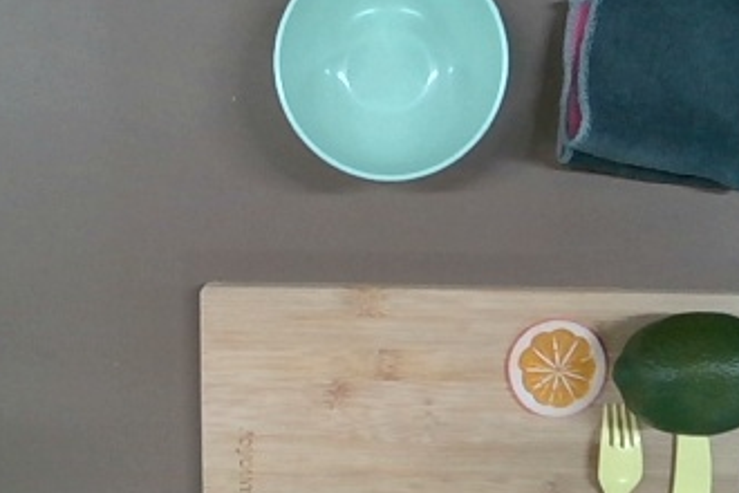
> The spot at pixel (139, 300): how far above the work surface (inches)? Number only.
0.0
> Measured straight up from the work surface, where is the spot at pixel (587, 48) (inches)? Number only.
0.9
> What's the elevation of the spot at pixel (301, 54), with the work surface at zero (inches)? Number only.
1.4
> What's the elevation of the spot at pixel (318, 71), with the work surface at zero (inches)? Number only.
0.9
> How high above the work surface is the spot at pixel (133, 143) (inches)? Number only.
0.0
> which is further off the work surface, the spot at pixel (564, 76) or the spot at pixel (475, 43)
spot at pixel (475, 43)
